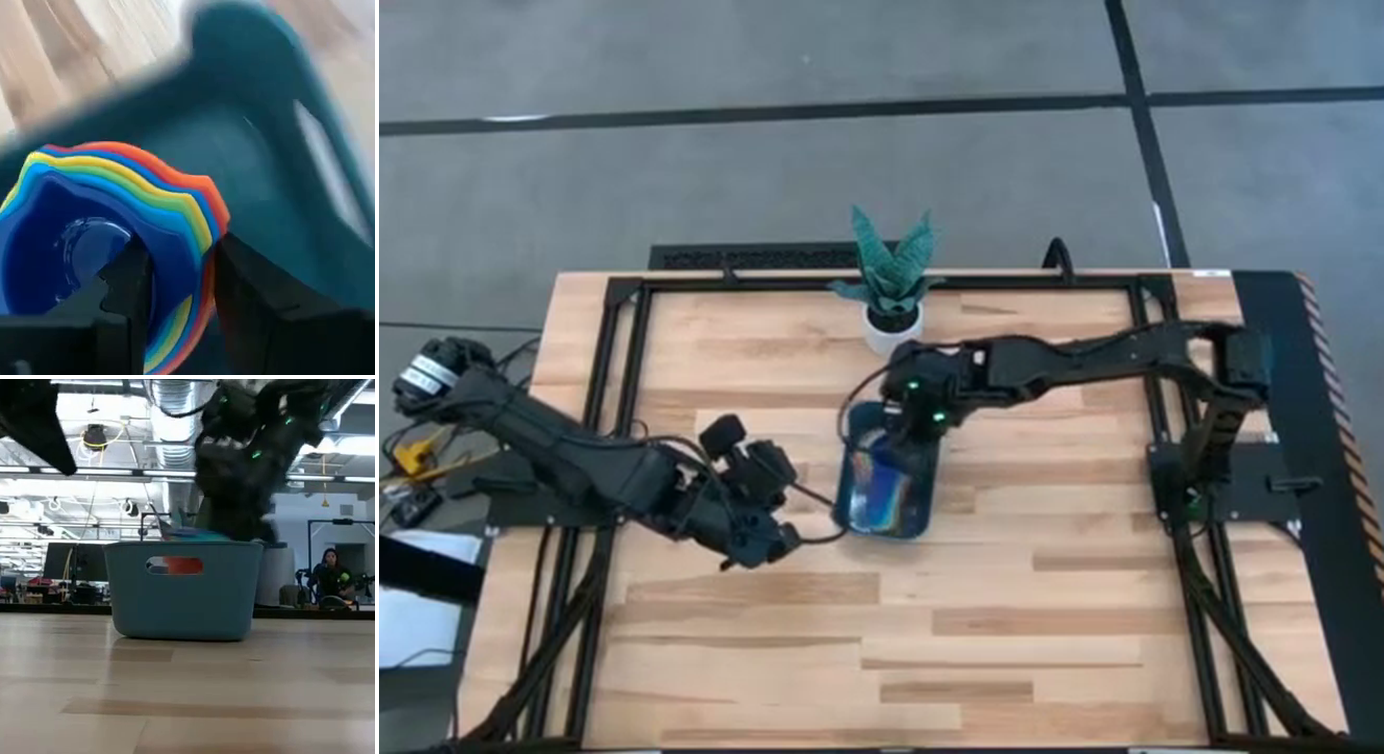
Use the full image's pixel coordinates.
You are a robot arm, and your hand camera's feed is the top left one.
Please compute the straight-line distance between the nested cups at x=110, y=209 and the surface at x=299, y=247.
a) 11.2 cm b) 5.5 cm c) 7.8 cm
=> a
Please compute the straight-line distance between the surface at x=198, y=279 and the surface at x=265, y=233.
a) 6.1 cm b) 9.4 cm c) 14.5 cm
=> b
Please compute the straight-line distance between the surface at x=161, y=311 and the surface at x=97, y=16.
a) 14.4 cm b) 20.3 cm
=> b
